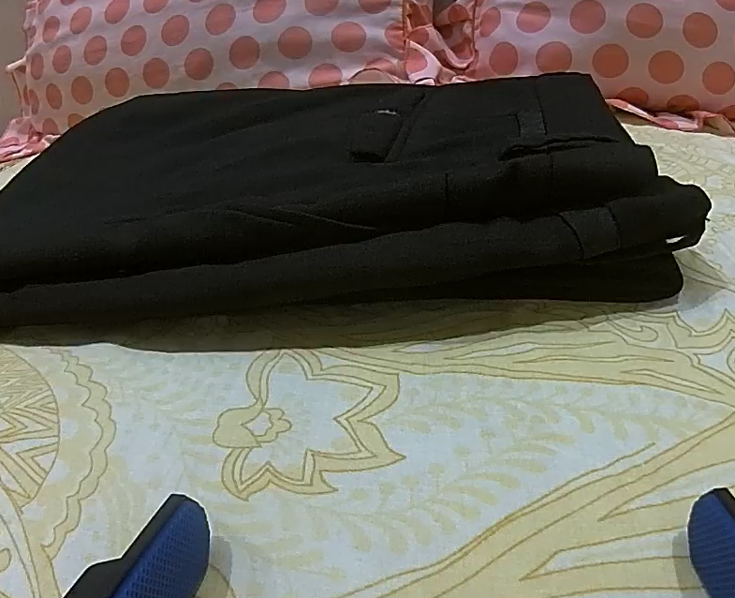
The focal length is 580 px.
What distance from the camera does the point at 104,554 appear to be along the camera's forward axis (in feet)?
0.369

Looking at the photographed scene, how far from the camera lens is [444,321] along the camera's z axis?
0.180 m

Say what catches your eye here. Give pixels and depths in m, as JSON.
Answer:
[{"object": "bed sheet", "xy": [545, 429], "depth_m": 0.134}]

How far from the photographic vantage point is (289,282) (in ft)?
0.564

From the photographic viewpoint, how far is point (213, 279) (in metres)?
0.176

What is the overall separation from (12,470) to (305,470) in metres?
0.087

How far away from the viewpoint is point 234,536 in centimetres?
11.6

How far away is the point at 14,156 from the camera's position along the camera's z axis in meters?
0.518

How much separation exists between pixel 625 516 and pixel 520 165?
0.352 ft

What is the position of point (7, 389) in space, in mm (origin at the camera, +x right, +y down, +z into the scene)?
(-124, 28, 169)

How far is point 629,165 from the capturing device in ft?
0.547

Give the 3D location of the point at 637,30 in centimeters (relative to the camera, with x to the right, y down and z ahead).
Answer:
(19.9, -21.2, 37.8)

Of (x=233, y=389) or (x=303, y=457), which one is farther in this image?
(x=233, y=389)

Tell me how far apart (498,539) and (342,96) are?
29.5 centimetres

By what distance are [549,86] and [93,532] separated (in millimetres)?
299

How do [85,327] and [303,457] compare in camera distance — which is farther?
[85,327]

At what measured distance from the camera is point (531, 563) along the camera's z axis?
4.00 inches

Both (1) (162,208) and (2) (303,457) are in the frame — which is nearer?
(2) (303,457)
